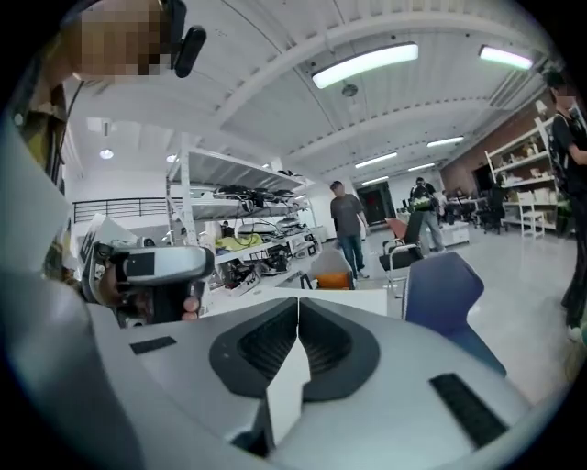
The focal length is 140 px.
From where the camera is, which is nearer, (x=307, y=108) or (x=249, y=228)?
(x=249, y=228)

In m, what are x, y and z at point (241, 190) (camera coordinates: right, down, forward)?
(-0.547, -0.367, 1.237)

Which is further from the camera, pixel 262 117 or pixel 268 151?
pixel 268 151

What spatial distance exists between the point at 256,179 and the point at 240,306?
5.012ft

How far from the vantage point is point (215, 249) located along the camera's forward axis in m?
0.944

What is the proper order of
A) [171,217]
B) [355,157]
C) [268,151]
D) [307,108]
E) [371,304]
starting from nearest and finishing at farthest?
[371,304] → [171,217] → [307,108] → [268,151] → [355,157]

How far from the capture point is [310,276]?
55.94 inches

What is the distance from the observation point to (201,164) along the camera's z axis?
1.024 m

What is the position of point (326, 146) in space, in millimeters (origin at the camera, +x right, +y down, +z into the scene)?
(610, -1798, 2721)

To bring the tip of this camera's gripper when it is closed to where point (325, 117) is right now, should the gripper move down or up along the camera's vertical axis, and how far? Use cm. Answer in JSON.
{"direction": "up", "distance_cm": 201.9}

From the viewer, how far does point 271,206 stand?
1476 mm

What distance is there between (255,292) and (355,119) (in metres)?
3.145

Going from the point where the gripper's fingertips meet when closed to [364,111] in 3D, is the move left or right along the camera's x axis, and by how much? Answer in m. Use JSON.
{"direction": "right", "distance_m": 1.197}

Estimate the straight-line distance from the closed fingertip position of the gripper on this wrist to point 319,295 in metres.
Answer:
0.606

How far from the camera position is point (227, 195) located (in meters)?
1.173

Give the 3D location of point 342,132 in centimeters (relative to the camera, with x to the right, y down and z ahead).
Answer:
(89.8, -198.4, 244.1)

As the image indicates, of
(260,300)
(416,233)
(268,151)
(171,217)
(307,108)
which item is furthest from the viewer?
(268,151)

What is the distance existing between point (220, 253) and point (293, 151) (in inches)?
115.40

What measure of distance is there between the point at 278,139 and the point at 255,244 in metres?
2.275

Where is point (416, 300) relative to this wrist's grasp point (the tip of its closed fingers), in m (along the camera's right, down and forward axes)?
(0.518, 0.258, 0.343)

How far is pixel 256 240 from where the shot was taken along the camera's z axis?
4.061 ft

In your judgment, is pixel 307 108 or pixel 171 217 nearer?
pixel 171 217

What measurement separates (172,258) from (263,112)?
240.4cm

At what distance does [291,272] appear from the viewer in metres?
1.591

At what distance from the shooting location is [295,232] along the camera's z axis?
1.961 m

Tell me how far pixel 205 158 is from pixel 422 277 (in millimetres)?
1642

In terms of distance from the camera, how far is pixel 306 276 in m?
1.394
